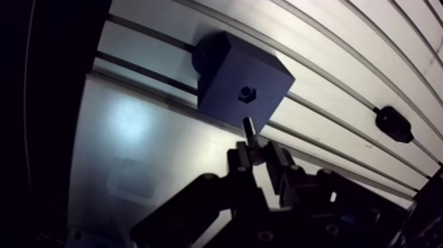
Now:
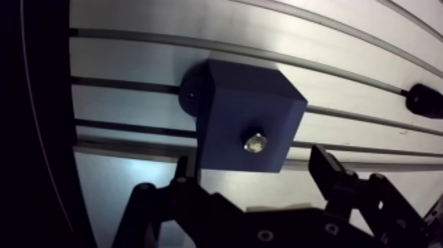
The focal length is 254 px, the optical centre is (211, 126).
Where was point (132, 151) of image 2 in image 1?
[137, 91]
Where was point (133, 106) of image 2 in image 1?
[151, 52]
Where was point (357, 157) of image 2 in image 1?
[323, 155]
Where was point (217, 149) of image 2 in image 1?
[216, 97]
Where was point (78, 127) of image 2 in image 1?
[96, 59]
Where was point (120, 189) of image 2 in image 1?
[114, 124]
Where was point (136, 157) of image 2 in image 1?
[139, 97]
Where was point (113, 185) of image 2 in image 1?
[109, 119]
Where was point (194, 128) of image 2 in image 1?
[195, 86]
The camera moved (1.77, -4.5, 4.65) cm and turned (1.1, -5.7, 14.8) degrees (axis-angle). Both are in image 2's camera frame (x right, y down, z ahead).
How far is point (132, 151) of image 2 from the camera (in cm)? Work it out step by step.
Same point in image 1: (137, 91)
Lens distortion: small
Without the rotation = (137, 91) rotated by (-1.1, 5.7, -14.8) degrees = (158, 113)
Shift in y = 113 - 151 = -38 px
Pixels from centre = 113 - 126 = -13 px
Depth = (focal length * move down - pixels from centre * move ahead) / shift = (254 * (-4.5) - (-13) * 4.65) / (-38) = (-1143 - (-60.45)) / (-38) = -1082.55 / (-38) = 28.5 cm
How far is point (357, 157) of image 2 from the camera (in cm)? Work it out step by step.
Same point in image 1: (323, 155)
Lens distortion: too large to triangulate
Estimated depth: about 32.9 cm
